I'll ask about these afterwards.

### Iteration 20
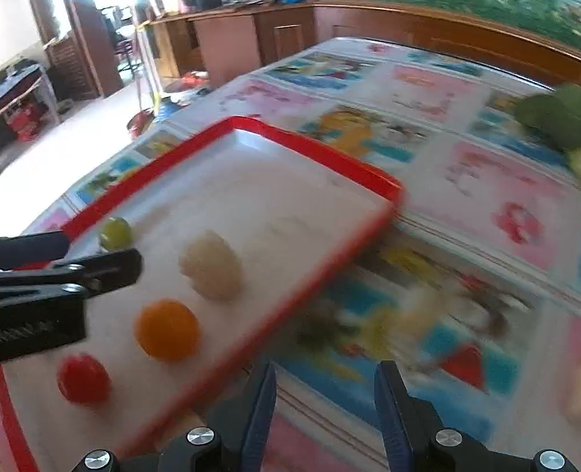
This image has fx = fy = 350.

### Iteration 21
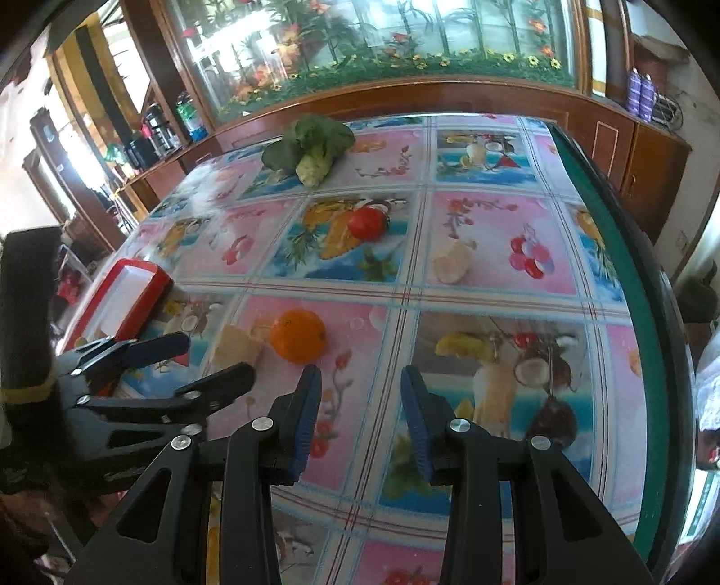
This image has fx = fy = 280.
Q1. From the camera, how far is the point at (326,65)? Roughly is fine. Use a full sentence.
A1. Measured from the camera, the point at (326,65) is 86 centimeters away.

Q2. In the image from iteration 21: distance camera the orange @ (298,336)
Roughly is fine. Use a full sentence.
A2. Looking through the camera, the orange @ (298,336) is about 16 centimeters away.

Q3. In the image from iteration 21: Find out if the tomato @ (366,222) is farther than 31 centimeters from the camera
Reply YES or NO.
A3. NO

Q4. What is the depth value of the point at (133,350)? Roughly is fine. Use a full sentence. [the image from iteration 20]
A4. Judging by eye, the point at (133,350) is 19 centimeters from the camera.

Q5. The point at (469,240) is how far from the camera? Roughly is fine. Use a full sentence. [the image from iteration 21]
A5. The distance from the camera to the point at (469,240) is 21 centimeters.

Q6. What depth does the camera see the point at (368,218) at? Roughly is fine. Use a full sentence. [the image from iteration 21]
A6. Measured from the camera, the point at (368,218) is 22 centimeters away.

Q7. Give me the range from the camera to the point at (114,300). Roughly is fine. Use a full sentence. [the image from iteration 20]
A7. The point at (114,300) lies at roughly 22 centimeters from the camera.

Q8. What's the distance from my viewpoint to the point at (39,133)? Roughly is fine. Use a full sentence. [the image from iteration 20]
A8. The point at (39,133) lies at roughly 289 centimeters from the camera.

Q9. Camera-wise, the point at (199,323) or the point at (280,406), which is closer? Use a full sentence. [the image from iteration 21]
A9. Looking at the point at (199,323) and the point at (280,406), what sits nearer the lens is the point at (280,406).

